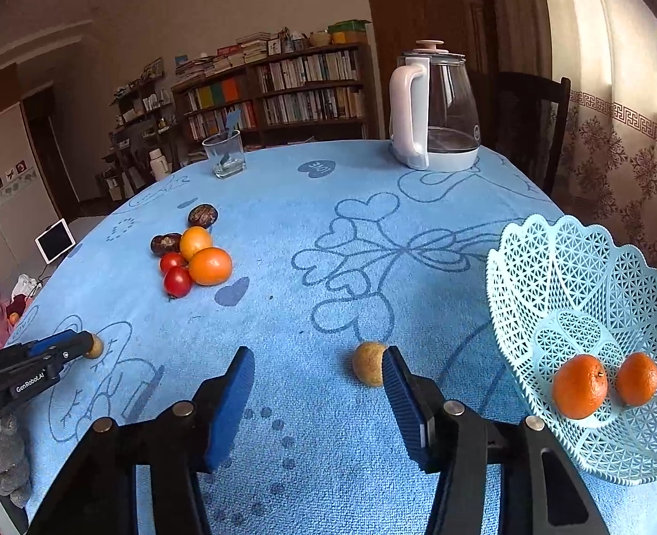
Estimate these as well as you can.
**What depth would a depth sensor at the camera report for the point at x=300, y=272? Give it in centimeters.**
approx. 25.0 centimetres

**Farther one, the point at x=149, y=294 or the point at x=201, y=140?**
the point at x=201, y=140

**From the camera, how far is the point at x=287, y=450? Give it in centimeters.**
approx. 13.4 centimetres

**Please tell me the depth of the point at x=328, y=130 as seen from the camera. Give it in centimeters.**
approx. 185.5 centimetres

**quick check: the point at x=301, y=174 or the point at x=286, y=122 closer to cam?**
the point at x=301, y=174

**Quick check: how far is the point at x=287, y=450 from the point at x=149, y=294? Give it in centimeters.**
approx. 21.7 centimetres

